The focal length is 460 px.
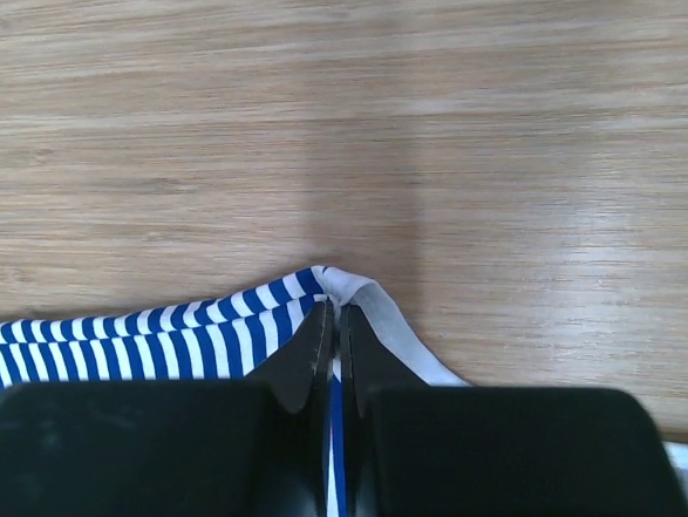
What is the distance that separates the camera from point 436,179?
0.138 m

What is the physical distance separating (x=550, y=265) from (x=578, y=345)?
2.7 centimetres

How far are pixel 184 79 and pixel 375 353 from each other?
108mm

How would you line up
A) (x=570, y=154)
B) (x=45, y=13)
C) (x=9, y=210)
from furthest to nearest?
1. (x=9, y=210)
2. (x=45, y=13)
3. (x=570, y=154)

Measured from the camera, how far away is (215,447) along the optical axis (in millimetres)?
38

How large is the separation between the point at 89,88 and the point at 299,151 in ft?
0.250

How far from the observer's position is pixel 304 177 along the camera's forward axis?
146 millimetres

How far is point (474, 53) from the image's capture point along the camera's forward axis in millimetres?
127

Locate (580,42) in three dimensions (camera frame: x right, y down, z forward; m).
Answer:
(0.063, -0.058, 0.121)

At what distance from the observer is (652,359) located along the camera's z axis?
0.137 meters

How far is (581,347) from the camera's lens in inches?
5.53

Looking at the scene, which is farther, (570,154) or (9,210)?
(9,210)

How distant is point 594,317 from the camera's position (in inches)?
5.41

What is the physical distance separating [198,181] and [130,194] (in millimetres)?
27

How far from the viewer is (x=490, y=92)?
129 mm

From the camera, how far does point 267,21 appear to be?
137mm

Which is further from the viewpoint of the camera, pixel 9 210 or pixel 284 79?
pixel 9 210

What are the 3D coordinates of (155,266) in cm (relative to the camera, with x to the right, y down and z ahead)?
(-6.8, 0.3, 16.5)

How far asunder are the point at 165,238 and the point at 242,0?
81mm

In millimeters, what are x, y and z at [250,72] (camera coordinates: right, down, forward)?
(-29, -58, 141)

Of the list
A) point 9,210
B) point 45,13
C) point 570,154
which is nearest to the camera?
point 570,154

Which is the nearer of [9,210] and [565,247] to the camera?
[565,247]

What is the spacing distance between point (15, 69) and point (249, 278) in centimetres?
10.9
